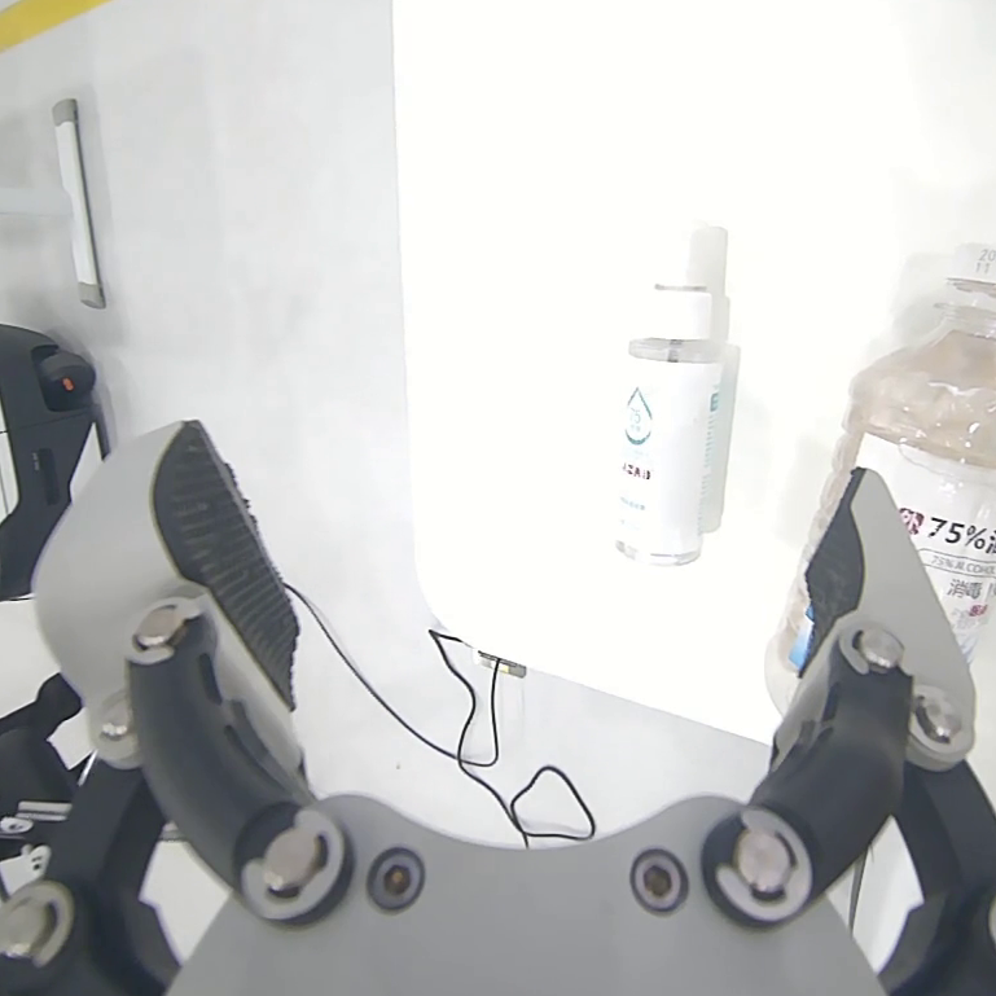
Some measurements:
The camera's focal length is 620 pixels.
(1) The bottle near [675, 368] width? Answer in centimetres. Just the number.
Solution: 3.8
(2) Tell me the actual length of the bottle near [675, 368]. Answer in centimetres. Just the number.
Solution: 13.8
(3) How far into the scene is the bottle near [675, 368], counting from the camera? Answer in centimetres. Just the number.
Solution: 24.6
